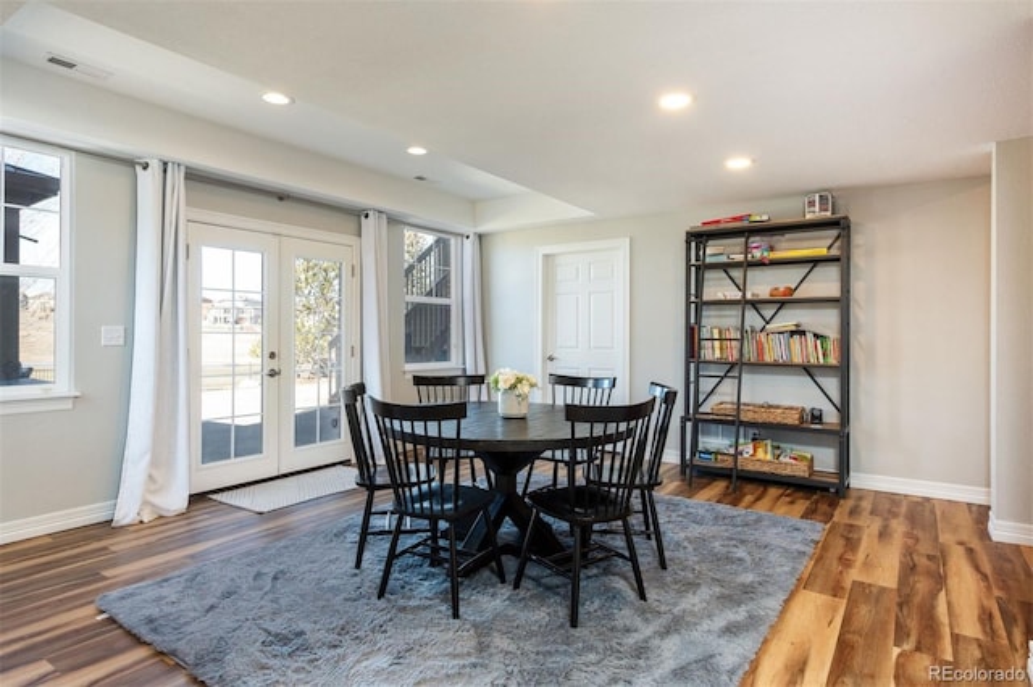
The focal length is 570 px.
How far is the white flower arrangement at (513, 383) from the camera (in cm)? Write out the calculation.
Edge pixels: (488, 379), (537, 385)
Physical size ≈ 27.2 cm
Size in pixels = √((537 - 488)² + (385 - 379)²) = 49 px
Depth = focal length × physical size / size in pixels = 570 × 27.2 / 49 = 316.4 cm
